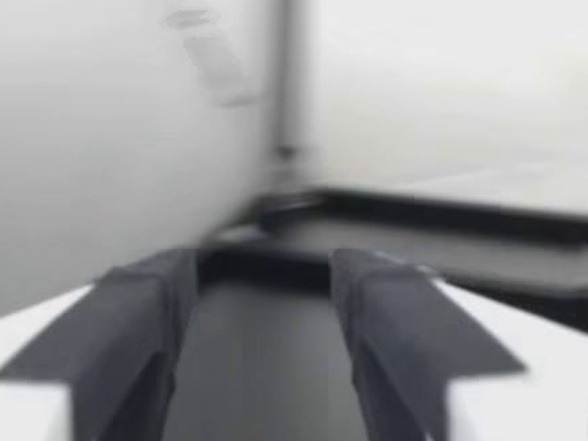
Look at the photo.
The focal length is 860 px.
Find the distance between the point at column 250, row 88 and the camera.
=> 31.3 inches
Who's farther from the camera here, the point at column 436, row 66 or the point at column 283, row 256?
=> the point at column 436, row 66
Can you tell how far the point at column 298, row 151 is from the camera?
=> 33.7 inches
I need the actual distance from the point at column 298, row 151 to the point at column 584, row 226, not the on-screen one.
=> 11.0 inches
